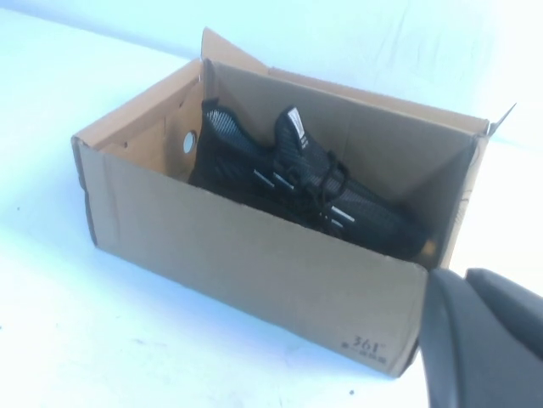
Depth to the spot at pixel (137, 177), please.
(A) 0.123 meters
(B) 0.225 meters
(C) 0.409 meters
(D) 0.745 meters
C
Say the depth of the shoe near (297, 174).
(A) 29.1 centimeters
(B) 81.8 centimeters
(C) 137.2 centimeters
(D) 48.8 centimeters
D
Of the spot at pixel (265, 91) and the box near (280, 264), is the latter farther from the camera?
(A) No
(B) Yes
A
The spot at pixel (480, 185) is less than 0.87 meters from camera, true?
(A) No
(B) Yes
B
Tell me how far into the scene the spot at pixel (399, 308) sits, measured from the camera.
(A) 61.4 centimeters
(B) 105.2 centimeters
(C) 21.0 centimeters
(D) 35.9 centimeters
D
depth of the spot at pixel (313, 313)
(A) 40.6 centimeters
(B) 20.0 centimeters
A
